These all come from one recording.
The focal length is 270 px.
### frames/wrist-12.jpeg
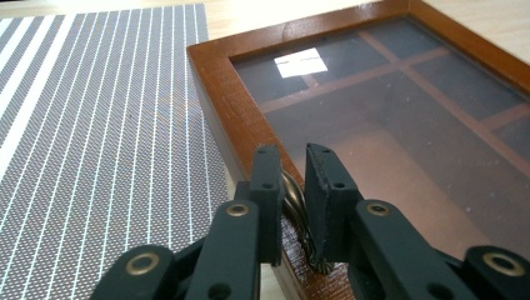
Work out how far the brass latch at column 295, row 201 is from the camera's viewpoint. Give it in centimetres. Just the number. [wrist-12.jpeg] 9.4
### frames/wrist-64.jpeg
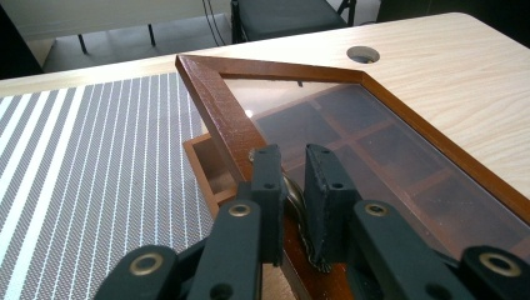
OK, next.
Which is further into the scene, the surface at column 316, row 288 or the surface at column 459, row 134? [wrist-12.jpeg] surface at column 459, row 134
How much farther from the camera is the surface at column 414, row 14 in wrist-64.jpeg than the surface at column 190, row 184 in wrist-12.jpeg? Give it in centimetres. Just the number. 104.4
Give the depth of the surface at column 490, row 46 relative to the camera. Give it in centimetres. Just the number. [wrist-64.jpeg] 42.1
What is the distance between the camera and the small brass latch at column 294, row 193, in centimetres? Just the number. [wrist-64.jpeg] 9.4
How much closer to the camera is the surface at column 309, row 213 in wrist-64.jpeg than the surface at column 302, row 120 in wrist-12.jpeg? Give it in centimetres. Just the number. 6.3
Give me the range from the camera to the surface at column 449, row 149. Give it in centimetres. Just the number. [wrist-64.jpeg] 21.1
